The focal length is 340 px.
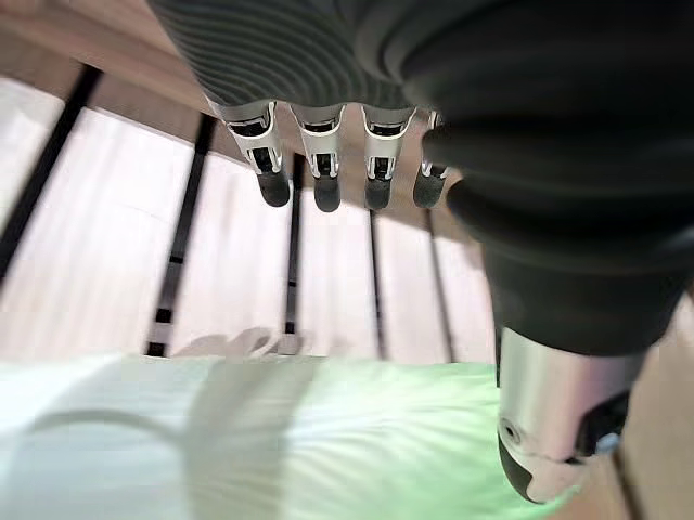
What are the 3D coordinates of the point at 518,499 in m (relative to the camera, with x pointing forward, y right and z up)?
(0.154, 0.075, -0.099)

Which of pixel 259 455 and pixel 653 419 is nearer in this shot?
pixel 259 455

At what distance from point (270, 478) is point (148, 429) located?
0.059m

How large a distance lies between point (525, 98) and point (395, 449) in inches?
6.02

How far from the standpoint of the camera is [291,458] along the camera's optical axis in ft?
0.527

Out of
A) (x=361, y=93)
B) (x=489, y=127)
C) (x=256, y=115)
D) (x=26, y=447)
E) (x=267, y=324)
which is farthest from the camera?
(x=267, y=324)

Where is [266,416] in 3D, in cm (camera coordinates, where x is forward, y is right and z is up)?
(16.9, -4.3, -6.7)

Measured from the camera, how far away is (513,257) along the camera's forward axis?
0.174ft

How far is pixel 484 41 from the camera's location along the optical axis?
43 mm

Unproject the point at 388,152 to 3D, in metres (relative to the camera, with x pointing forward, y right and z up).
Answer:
(0.147, 0.016, 0.056)

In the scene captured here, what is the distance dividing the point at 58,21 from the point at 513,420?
1.002 ft

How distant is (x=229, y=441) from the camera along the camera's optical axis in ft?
0.533

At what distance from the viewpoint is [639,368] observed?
0.176 feet

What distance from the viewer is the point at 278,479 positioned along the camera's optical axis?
15.8 centimetres

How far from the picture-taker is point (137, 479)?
14.6 cm

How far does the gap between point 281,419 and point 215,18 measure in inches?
6.22

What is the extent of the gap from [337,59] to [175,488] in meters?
0.175

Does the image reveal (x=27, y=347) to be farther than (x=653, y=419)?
No

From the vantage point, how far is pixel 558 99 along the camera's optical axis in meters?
0.042

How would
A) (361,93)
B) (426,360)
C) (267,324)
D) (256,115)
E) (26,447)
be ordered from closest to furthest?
(361,93), (256,115), (26,447), (267,324), (426,360)

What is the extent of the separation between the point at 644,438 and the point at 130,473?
0.941ft

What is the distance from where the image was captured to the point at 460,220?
62 millimetres

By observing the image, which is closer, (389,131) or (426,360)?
(389,131)
